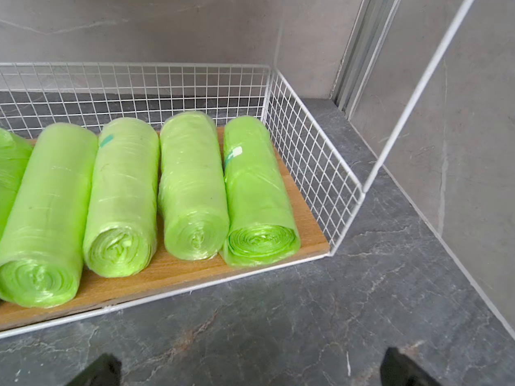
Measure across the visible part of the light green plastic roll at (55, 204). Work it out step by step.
Physical size: about 13.9 cm
Edge pixels: (26, 306), (78, 126)
Size in pixels = sqrt((78 - 26)^2 + (306 - 126)^2) = 187 px
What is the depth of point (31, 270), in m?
0.160
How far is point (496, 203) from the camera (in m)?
0.302
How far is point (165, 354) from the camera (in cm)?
18.5
